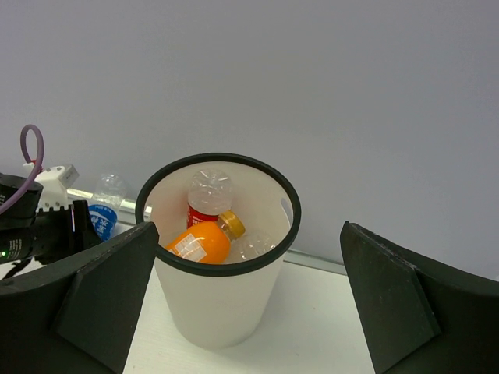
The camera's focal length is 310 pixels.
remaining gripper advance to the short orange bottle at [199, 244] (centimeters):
11.3
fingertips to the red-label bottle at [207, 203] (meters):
0.287
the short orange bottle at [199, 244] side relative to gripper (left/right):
left
